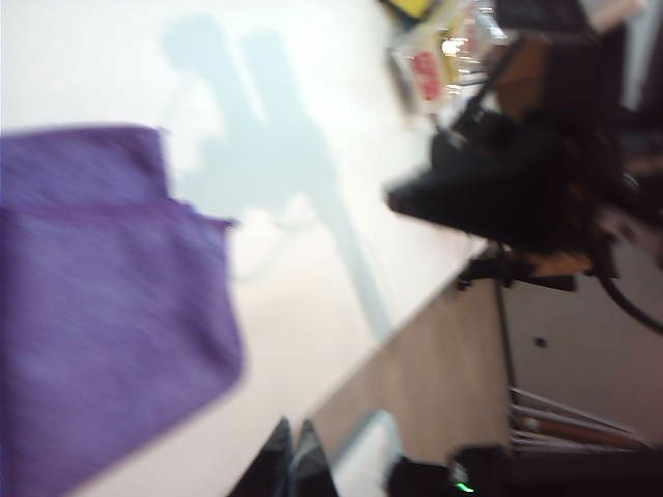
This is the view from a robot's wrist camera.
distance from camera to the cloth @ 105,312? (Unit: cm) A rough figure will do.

approx. 24 cm

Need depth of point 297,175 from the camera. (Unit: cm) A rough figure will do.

approx. 45 cm

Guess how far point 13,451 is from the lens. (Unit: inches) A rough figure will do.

approx. 8 in

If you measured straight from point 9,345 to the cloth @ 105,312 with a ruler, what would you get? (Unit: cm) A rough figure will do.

approx. 5 cm

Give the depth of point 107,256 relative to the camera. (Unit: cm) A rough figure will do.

approx. 24 cm

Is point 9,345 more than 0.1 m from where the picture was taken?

yes

